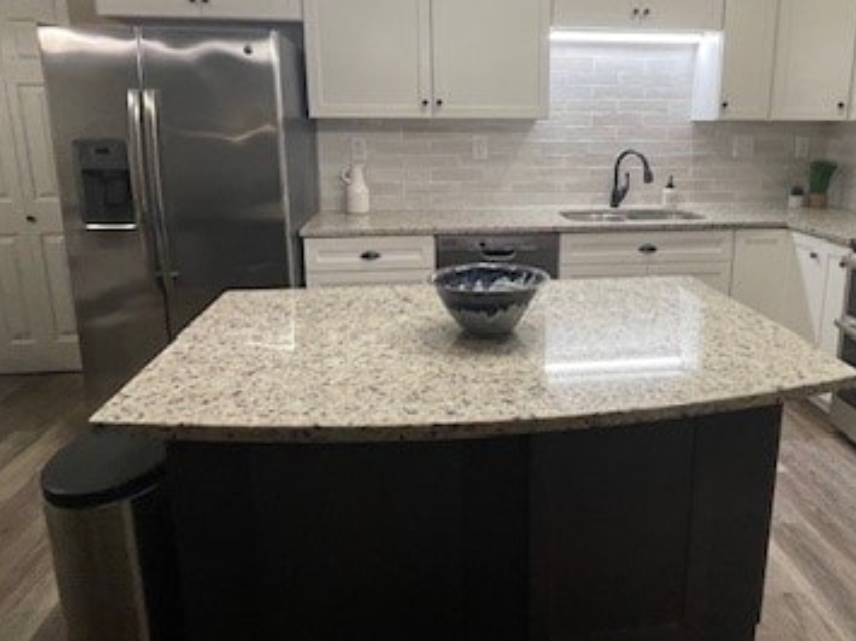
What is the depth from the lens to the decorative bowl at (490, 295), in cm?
140.9
